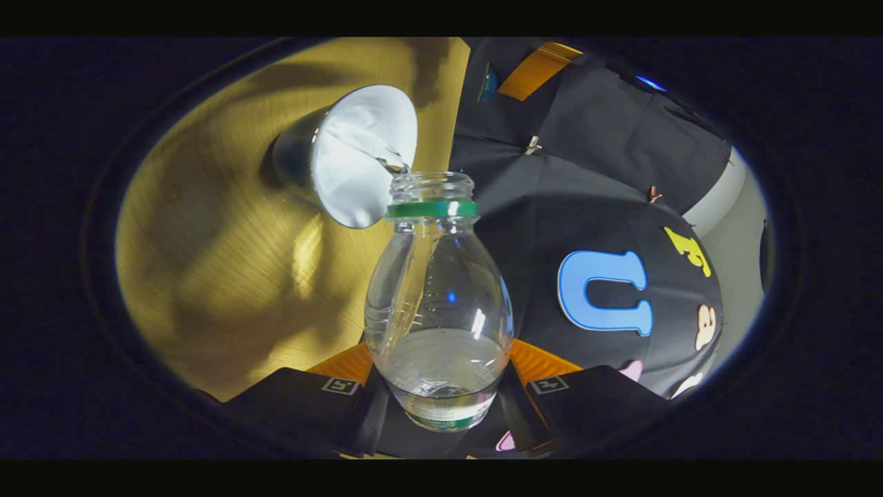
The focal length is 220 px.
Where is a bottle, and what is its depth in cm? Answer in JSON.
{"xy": [437, 302], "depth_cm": 7.9}
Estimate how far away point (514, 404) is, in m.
0.067
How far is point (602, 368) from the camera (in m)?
0.067
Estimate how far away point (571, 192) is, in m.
0.533
